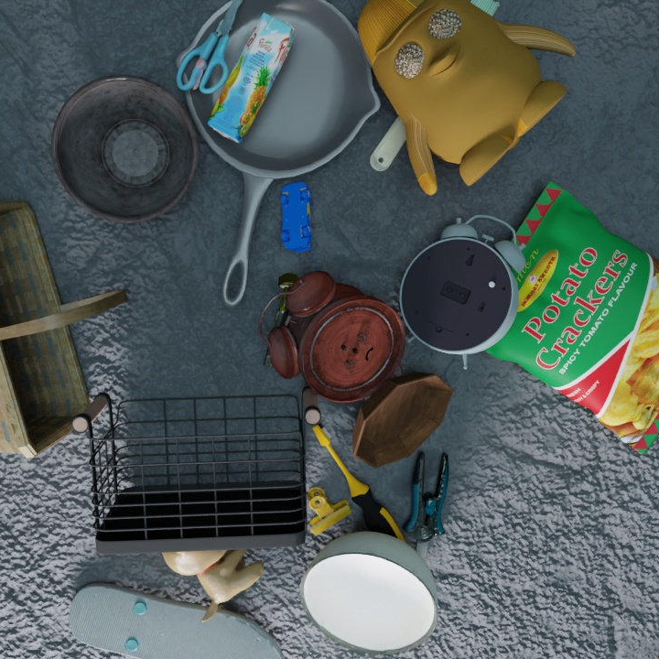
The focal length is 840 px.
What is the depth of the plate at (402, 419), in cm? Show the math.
Edges: (437, 375), (358, 459)
Physical span ~ 12.6 cm
Span in the image = sqrt((437 - 358)**2 + (459 - 375)**2) = 115 px
Distance from the camera = focal length * physical span / span in the image = 840 * 12.6 / 115 = 92.0 cm
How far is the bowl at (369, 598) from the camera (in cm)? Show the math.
Edges: (300, 592), (435, 592)
Physical span ~ 15.1 cm
Span in the image = 435 - 300 = 135 px
Distance from the camera = focal length * physical span / span in the image = 840 * 15.1 / 135 = 94.0 cm
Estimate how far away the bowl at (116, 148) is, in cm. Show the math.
Edges: (51, 148), (198, 148)
Physical span ~ 15.2 cm
Span in the image = 198 - 51 = 147 px
Distance from the camera = focal length * physical span / span in the image = 840 * 15.2 / 147 = 86.9 cm
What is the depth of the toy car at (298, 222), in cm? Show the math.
Edges: (297, 181), (298, 254)
Physical span ~ 8.1 cm
Span in the image = sqrt((298 - 297)**2 + (254 - 181)**2) = 73 px
Distance from the camera = focal length * physical span / span in the image = 840 * 8.1 / 73 = 93.2 cm
